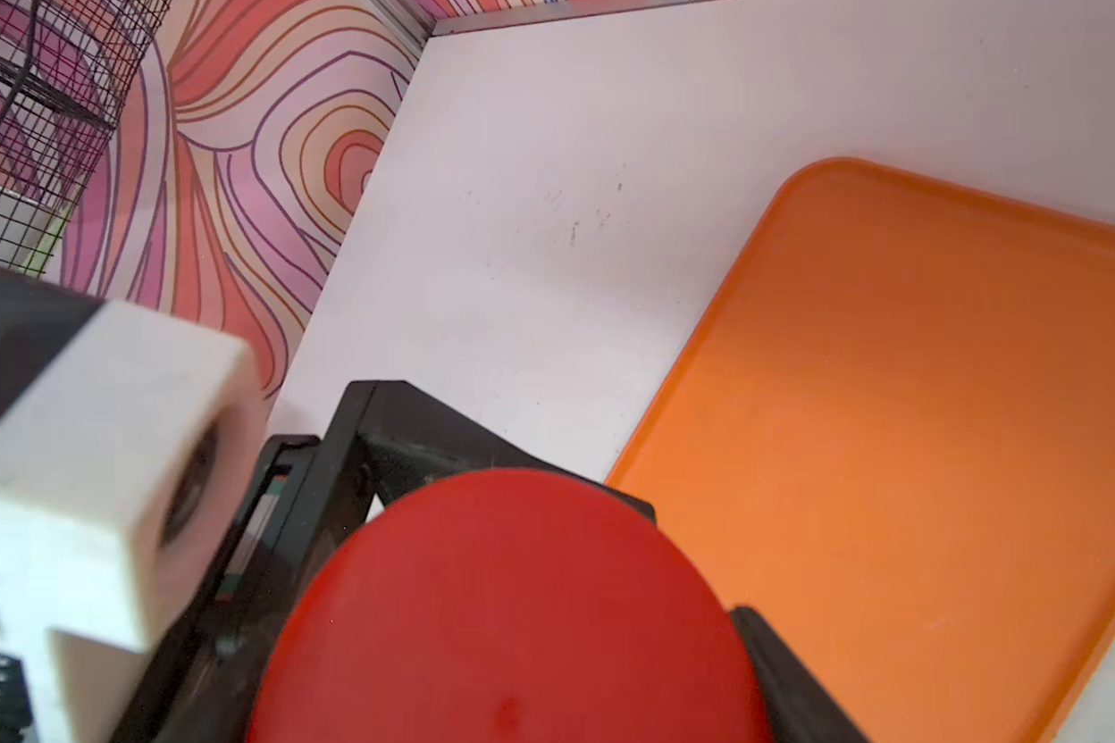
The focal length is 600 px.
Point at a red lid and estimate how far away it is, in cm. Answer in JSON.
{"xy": [511, 681], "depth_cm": 6.7}
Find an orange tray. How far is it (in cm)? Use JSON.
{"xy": [964, 384], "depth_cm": 31.4}
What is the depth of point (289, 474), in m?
0.155
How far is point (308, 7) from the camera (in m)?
0.689
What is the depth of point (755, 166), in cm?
43.0
